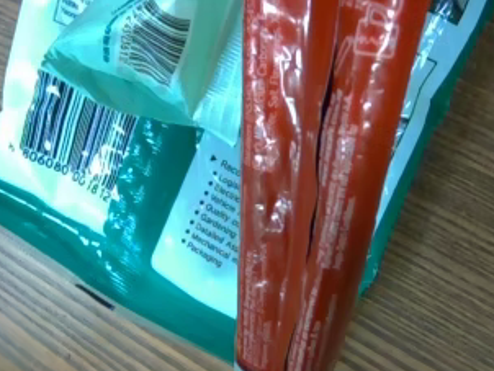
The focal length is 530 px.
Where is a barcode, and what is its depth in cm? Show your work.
Position in the image: (156, 30)
Edges: (123, 24), (182, 53)
Size in the image = √((182 − 123)² + (53 − 24)²) = 66 px
Real size ≈ 1.4 cm
Depth = focal length × real size ÷ size in the image = 530 × 1.4 ÷ 66 = 11.2 cm
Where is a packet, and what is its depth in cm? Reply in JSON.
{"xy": [108, 185], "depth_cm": 17.2}
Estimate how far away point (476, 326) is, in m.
0.157
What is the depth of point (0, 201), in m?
0.185
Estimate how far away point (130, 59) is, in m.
0.120
